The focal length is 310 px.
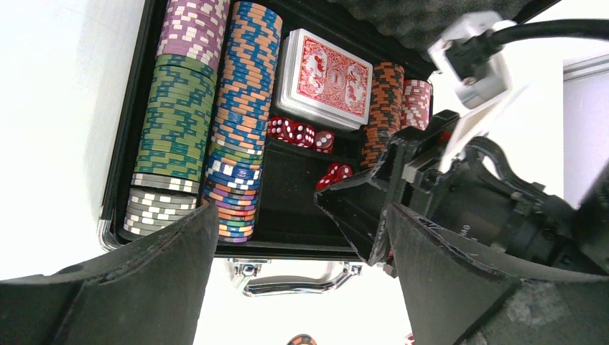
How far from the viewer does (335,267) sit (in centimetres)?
30.5

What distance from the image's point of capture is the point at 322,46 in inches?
10.71

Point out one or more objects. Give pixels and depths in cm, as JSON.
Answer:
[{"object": "red card deck", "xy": [327, 79], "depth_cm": 27.4}]

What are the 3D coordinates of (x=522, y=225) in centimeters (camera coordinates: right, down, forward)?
(10.8, 2.6, 15.2)

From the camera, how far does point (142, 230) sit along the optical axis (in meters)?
0.17

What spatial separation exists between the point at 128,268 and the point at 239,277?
0.18 meters

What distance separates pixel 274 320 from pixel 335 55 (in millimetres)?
241

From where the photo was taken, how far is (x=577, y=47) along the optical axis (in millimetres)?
666

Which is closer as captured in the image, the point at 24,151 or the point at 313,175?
the point at 24,151

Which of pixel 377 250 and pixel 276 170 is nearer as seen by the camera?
pixel 377 250

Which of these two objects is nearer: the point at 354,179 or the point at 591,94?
the point at 354,179

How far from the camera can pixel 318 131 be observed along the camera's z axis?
0.28m

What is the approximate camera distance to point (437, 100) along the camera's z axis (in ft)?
1.36

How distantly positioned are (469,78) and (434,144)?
3.9 centimetres

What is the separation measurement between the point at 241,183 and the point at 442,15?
0.807 ft

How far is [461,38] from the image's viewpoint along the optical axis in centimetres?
13.9

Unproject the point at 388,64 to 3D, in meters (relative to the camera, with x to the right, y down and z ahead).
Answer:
(0.082, -0.107, 0.303)

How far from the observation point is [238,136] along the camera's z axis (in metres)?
0.21
